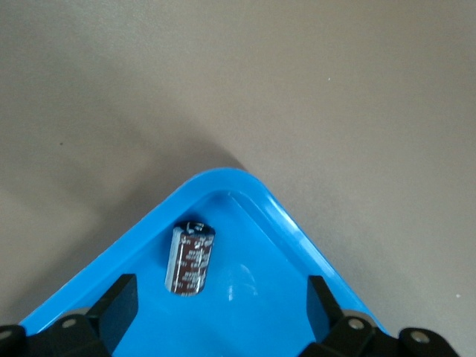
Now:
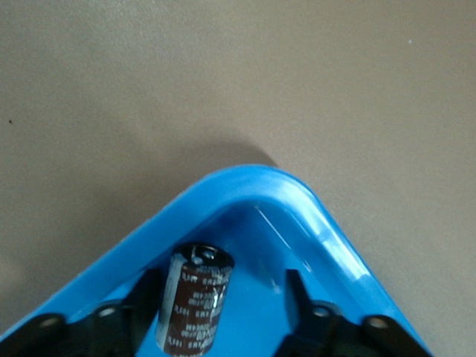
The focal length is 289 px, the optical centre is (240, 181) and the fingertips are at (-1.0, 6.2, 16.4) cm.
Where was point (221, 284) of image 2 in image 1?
[207, 245]
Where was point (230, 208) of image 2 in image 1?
[211, 196]
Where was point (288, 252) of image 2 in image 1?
[253, 224]
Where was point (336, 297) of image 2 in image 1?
[289, 257]
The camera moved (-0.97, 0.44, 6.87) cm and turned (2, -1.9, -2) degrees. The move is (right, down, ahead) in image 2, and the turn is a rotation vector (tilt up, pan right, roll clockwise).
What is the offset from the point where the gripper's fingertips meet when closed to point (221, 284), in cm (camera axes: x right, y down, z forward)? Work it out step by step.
In image 1: (207, 245)
Lens distortion: small
Without the rotation = (207, 245) rotated by (-2, 1.9, 2) degrees = (214, 254)
Shift in y = 254 - 284 = -30 px
Pixels from centre = 254 - 181 = 73 px
Depth = (focal length * move down - pixels from centre * move ahead) / shift = (289 * 0.44 - 73 * 6.87) / (-30) = (127.16 - 501.51) / (-30) = -374.35 / (-30) = 12.5 cm
Right of the camera = (x - centre x) * depth / focal length = (221 - 240) * 12.5 / 289 = -0.8 cm
Down from the camera = (y - centre y) * depth / focal length = (284 - 181) * 12.5 / 289 = 4.5 cm
From the fingertips = (right, down, depth) - fingertips = (-0.8, 4.5, 12.5) - (-1.0, 6.2, 16.4) = (0.2, -1.7, -3.9) cm
Between the fingers? no
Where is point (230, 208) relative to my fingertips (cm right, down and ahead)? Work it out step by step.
In image 1: (211, 196)
Lens distortion: small
Without the rotation = (211, 196) rotated by (-2, 1.9, 2) degrees = (220, 205)
Shift in x = 220 - 230 = -10 px
Pixels from centre = 220 - 240 = -20 px
Depth = (focal length * move right - pixels from centre * move ahead) / shift = (289 * (-0.97) - (-20) * 6.87) / (-10) = (-280.33 - (-137.4)) / (-10) = -142.93 / (-10) = 14.3 cm
Right of the camera = (x - centre x) * depth / focal length = (230 - 240) * 14.3 / 289 = -0.5 cm
Down from the camera = (y - centre y) * depth / focal length = (208 - 181) * 14.3 / 289 = 1.3 cm
From the fingertips = (right, down, depth) - fingertips = (-0.5, 1.3, 14.3) - (-1.0, 6.2, 16.4) = (0.5, -4.9, -2.1) cm
Between the fingers? no
